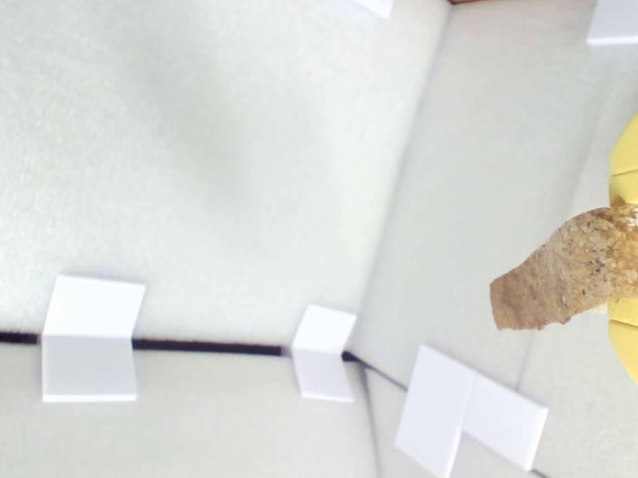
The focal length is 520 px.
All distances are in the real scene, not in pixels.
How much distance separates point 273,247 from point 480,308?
22.7cm

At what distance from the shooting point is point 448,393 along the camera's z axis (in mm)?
544

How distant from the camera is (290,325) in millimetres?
600

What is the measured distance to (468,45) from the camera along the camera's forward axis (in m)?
0.593

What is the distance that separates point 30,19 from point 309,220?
1.018 feet

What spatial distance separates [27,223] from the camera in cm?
42.7

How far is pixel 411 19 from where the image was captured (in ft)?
1.943

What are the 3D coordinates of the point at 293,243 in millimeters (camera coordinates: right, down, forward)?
(-28, 5, 576)

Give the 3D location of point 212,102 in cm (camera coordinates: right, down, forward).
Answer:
(-9.8, -12.6, 48.5)

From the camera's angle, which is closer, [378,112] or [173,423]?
[173,423]

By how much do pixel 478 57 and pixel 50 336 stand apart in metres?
0.515

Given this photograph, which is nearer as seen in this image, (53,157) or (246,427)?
(53,157)

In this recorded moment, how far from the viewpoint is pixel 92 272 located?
46.5 centimetres

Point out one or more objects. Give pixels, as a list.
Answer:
- bread (601, 273)

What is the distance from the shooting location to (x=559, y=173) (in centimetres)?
48.6

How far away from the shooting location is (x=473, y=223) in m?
0.553

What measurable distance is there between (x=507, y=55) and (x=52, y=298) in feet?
1.647

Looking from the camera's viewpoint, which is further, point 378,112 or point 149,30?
point 378,112
